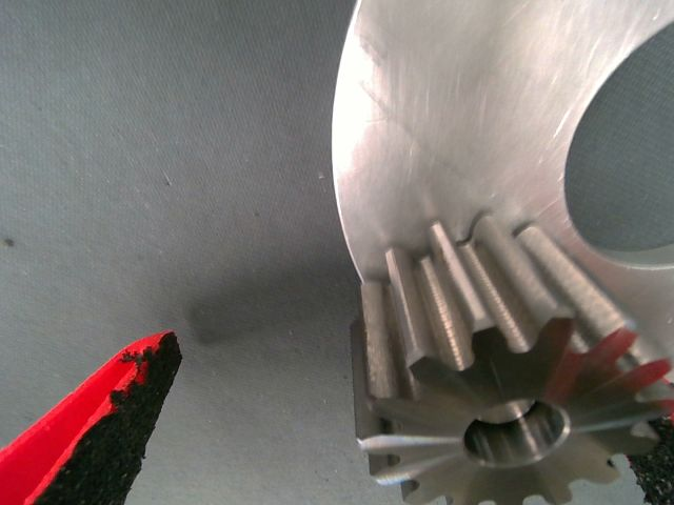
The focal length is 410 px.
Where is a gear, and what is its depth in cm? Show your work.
Pixel: (501, 381)
Edges: (354, 363), (639, 357)
Apparent span = √((639 − 354)² + (363 − 357)²) = 285 px
True span ≈ 4.2 cm
Depth = focal length × true span / apparent span = 410 × 4.2 / 285 = 6.0 cm
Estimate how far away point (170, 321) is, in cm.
9.8
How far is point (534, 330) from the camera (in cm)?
5.7
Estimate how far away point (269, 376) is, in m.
0.108
